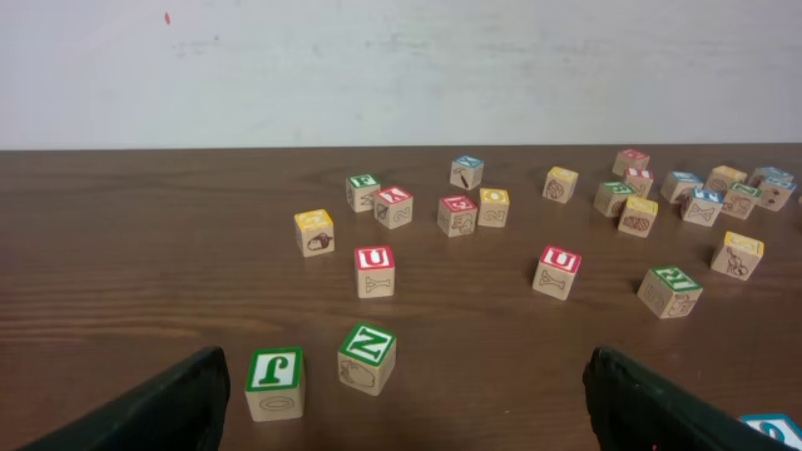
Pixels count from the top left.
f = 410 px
In this image, is the cube @ (669, 293) less than 200 millimeters from the tips of the fingers? No
sideways offset the block @ (366, 356) vs gripper
(Unit: millimetres) Roughly is fine. Left by 23 millimeters
In the direction the gripper is pointing, how far off is the block @ (366, 356) (millimetres)? Roughly is fine. Roughly 121 millimeters
